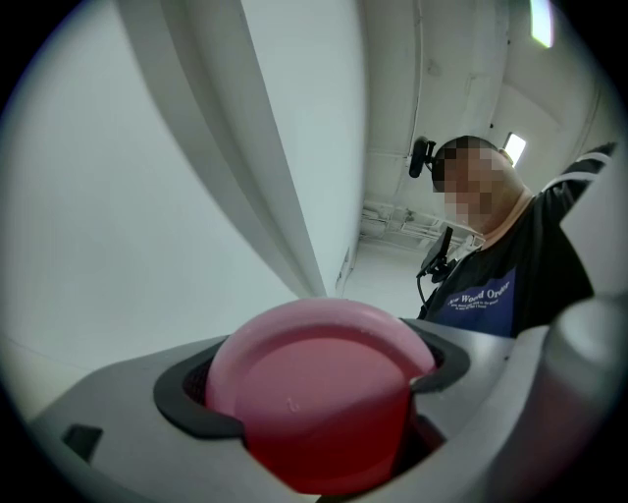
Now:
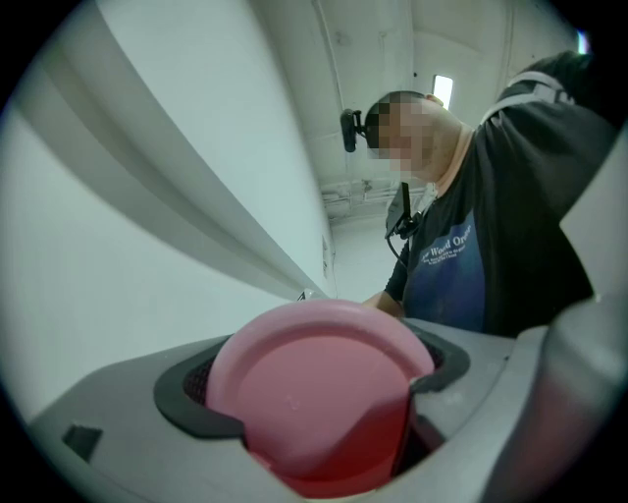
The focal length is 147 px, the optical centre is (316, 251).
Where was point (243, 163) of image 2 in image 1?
[309, 150]
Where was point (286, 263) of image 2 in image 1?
[307, 259]
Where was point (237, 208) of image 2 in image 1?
[288, 189]
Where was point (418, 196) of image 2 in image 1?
[454, 246]
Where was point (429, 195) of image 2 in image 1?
[465, 249]
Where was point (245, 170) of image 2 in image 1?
[309, 157]
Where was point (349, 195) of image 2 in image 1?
[389, 218]
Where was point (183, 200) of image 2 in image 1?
[241, 162]
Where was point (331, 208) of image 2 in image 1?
[366, 225]
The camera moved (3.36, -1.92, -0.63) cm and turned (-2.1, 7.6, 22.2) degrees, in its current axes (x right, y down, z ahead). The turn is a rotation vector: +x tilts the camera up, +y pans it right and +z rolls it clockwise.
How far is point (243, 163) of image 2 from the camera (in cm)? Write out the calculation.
Same point in image 1: (309, 150)
Lens distortion: too large to triangulate
Depth ≈ 42.5 cm
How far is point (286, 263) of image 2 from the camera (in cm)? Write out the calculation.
Same point in image 1: (307, 259)
Lens distortion: small
Without the rotation = (307, 259) rotated by (2.1, -7.6, -22.2) degrees = (290, 260)
Disparity in x = 290 - 286 = 4 px, too small to triangulate
Depth ≈ 85.1 cm
